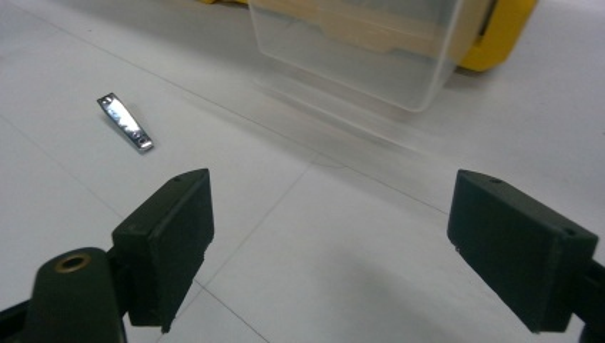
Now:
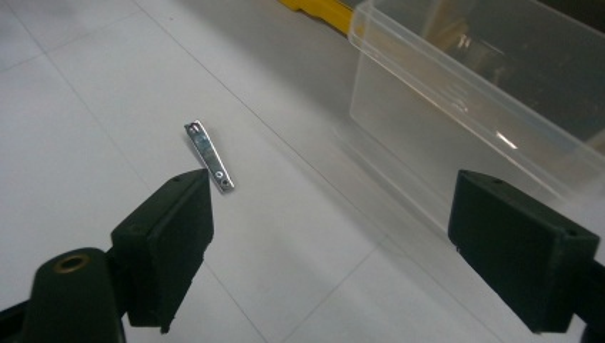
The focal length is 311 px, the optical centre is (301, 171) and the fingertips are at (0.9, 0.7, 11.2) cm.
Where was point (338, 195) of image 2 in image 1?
[266, 130]
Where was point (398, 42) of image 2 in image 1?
out of view
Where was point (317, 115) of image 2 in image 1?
[237, 73]
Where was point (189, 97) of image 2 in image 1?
[107, 84]
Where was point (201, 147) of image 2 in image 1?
[116, 116]
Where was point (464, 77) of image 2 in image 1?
out of view
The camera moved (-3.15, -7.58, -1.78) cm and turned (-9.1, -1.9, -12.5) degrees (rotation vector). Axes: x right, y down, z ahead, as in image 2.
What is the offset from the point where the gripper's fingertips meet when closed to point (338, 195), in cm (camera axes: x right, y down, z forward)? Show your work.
In image 1: (266, 130)
Lens distortion: small
Corrected for the turn = (266, 130) rotated by (9.1, 1.9, 12.5) degrees = (291, 73)
Disparity in y = 73 - 195 = -122 px
Pixels from centre = 73 - 171 = -98 px
Depth = (focal length · move down - pixels from centre · move ahead) / disparity = (311 · (-7.58) - (-98) · (-1.78)) / (-122) = (-2357.38 - 174.44) / (-122) = -2531.82 / (-122) = 20.8 cm
Right of the camera = (x - centre x) · depth / focal length = (338 - 301) · 20.8 / 311 = 2.5 cm
Down from the camera = (y - centre y) · depth / focal length = (195 - 171) · 20.8 / 311 = 1.6 cm
From the fingertips = (right, down, depth) - fingertips = (2.5, 1.6, 20.8) - (0.9, 0.7, 11.2) = (1.6, 0.9, 9.6) cm
Between the fingers? no
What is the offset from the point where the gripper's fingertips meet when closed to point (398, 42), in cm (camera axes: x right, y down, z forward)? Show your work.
In image 1: out of view, so can't triangulate
Estimated depth ≈ 13.1 cm
Right of the camera = (x - centre x) · depth / focal length = (398 - 301) · 13.1 / 311 = 4.1 cm
Down from the camera = (y - centre y) · depth / focal length = (42 - 171) · 13.1 / 311 = -5.4 cm
From the fingertips = (right, down, depth) - fingertips = (4.1, -5.4, 13.1) - (0.9, 0.7, 11.2) = (3.2, -6.1, 1.9) cm
Between the fingers? no
